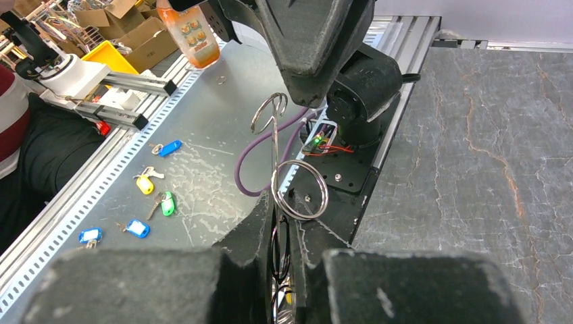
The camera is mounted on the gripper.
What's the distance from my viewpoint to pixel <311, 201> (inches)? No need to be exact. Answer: 16
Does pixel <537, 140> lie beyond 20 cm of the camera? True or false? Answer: true
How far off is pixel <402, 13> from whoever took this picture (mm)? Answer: 587
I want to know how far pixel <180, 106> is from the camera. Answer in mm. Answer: 639
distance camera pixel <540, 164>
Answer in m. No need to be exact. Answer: 0.36
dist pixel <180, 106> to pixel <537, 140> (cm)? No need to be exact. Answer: 62
